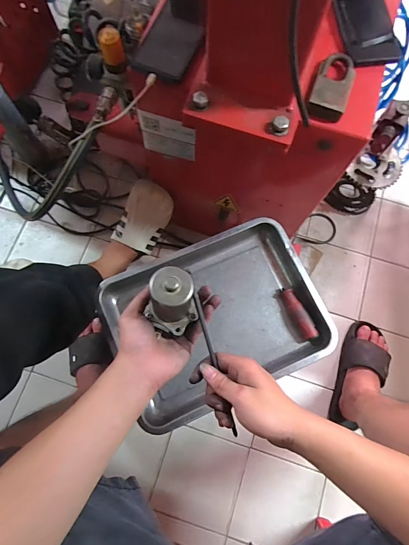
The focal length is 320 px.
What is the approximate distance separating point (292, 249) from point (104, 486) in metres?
0.49

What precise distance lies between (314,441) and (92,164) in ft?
3.03

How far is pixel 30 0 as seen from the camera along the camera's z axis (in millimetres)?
900

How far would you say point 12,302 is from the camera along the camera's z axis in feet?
1.34

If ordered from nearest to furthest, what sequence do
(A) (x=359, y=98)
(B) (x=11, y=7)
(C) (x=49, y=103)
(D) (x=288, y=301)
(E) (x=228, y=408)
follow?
(E) (x=228, y=408)
(A) (x=359, y=98)
(D) (x=288, y=301)
(B) (x=11, y=7)
(C) (x=49, y=103)

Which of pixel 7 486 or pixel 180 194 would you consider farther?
pixel 180 194

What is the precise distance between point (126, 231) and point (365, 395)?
640 mm

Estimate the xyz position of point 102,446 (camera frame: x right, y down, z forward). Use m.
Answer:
(-0.103, 0.176, 0.319)

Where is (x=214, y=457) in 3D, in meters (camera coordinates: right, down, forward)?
(0.025, 0.463, 0.789)

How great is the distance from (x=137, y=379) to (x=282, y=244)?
0.40 m

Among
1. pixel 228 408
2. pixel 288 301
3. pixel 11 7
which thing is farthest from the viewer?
pixel 11 7

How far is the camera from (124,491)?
0.45 meters

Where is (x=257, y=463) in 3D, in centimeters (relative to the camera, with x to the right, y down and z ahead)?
(13.3, 47.8, 78.9)

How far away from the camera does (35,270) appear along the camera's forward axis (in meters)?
0.47

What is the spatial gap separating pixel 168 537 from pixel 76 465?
2.009 ft

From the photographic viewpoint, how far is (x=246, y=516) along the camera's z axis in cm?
76.0

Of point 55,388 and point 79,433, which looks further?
point 55,388

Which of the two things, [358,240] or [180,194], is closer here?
[180,194]

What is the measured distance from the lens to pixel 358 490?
30.9 centimetres

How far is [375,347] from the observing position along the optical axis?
0.79 meters

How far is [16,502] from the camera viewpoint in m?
0.27

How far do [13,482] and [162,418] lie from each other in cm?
31.9

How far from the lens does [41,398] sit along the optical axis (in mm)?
873
